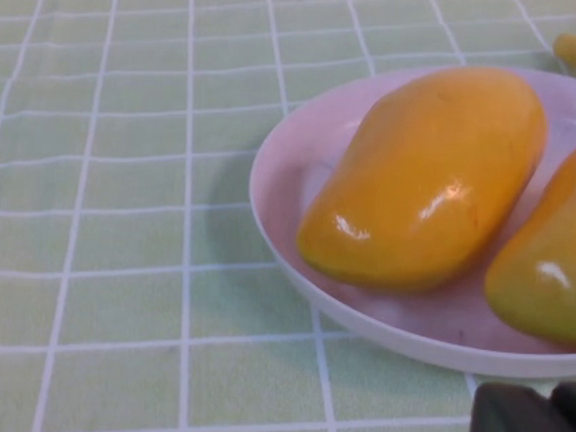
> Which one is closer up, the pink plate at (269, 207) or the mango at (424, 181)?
mango
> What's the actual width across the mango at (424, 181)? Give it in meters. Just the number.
0.064
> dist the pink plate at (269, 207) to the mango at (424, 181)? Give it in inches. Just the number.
3.0
